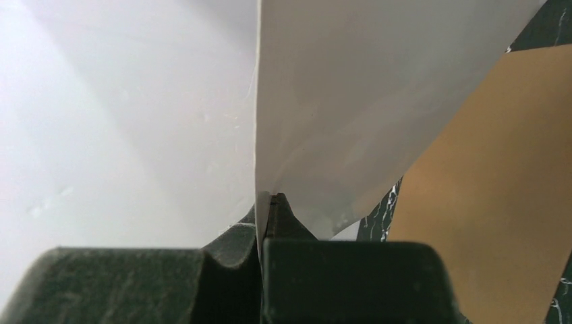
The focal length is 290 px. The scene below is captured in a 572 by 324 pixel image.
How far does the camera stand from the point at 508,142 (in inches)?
16.48

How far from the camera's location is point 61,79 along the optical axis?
525 millimetres

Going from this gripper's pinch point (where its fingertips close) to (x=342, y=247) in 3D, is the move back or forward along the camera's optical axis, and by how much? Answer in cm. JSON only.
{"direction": "back", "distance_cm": 11.6}

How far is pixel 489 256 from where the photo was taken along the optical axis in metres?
0.43

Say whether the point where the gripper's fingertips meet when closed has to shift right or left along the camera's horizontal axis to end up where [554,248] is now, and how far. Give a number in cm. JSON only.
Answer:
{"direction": "right", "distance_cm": 33.6}

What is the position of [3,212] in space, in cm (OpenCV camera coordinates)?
(-53.3, 9.0, 54.5)

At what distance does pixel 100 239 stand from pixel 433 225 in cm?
66.5

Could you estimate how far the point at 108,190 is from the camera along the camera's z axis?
23.29 inches

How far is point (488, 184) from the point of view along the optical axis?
0.44 metres

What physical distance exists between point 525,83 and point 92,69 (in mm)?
711

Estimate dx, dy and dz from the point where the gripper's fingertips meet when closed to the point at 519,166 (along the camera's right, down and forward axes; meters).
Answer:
(0.331, -0.016, 0.253)

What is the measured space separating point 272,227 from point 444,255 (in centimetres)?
51.1

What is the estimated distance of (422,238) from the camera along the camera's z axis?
553 millimetres

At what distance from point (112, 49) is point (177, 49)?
0.12 meters

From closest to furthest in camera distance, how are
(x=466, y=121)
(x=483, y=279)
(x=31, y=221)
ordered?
(x=483, y=279), (x=466, y=121), (x=31, y=221)

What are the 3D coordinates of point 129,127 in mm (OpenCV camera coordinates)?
(-313, -75, 578)

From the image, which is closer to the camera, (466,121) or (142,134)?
(466,121)

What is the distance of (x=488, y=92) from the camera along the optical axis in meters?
0.46

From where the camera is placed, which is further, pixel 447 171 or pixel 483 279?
pixel 447 171

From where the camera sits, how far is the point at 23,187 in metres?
0.55

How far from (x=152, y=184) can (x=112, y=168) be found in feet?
0.26

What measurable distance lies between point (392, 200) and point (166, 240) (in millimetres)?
510

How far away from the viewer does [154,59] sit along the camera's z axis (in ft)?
1.86

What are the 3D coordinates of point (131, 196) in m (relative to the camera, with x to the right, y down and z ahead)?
(-0.323, 0.065, 0.608)

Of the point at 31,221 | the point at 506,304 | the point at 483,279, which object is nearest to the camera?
the point at 506,304

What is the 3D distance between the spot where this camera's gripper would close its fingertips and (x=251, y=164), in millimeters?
524

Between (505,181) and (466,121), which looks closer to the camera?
(505,181)
